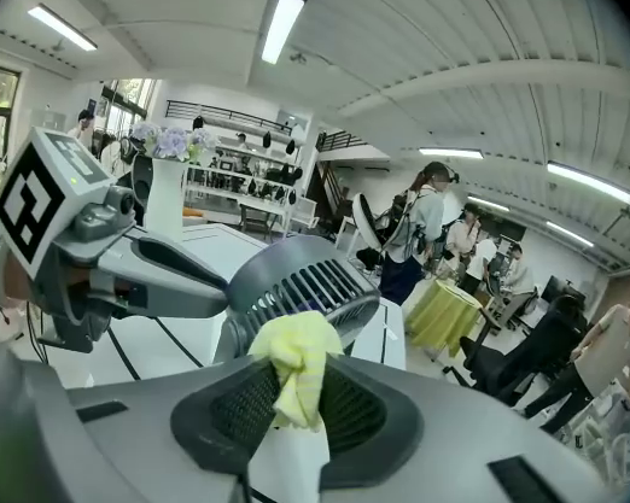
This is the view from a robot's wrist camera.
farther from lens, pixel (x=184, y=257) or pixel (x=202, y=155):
Pixel (x=202, y=155).
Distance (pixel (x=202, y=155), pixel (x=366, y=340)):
54.5 centimetres.
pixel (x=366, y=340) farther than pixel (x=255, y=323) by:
22.9 centimetres.
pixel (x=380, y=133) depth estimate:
368.2 centimetres.
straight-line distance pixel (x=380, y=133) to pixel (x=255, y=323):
474.4 centimetres.
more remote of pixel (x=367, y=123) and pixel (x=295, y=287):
Pixel (x=367, y=123).
